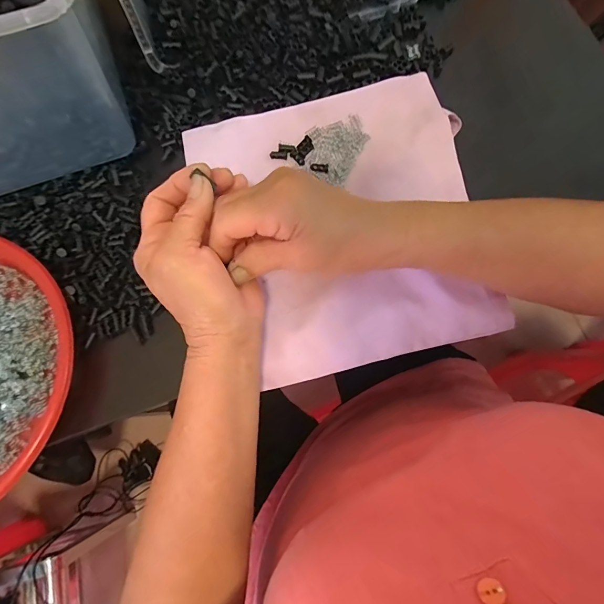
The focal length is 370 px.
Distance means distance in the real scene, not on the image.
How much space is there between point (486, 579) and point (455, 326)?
18.0 cm

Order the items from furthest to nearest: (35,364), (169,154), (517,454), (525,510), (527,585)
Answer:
(169,154) → (35,364) → (517,454) → (525,510) → (527,585)

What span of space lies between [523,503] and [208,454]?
18.9 centimetres

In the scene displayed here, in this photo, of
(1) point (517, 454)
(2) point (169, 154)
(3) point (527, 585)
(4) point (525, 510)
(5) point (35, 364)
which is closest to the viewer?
(3) point (527, 585)

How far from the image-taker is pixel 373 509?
9.21 inches

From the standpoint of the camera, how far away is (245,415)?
0.267 meters

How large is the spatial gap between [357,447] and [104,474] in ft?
2.927

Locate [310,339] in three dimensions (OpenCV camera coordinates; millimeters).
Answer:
(7, 31, 302)

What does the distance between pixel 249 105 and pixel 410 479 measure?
14.31 inches

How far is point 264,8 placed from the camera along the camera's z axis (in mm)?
362

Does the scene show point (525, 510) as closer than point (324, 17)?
Yes

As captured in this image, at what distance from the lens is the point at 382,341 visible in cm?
31.2

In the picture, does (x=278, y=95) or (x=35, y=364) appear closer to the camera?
(x=35, y=364)

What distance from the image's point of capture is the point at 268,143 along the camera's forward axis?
1.155 ft

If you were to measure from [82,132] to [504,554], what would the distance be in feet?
1.369

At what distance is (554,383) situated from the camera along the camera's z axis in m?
1.015

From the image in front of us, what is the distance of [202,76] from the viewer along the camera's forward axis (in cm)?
36.8

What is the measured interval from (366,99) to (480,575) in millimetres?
379

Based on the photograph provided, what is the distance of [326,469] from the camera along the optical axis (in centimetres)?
32.3

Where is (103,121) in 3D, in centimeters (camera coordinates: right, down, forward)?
(-16.8, -15.2, 30.8)

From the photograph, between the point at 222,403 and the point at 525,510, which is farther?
the point at 222,403

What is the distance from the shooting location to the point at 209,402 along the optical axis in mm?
247

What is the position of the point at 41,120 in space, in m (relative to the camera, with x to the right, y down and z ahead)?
(-0.212, -0.148, 0.298)
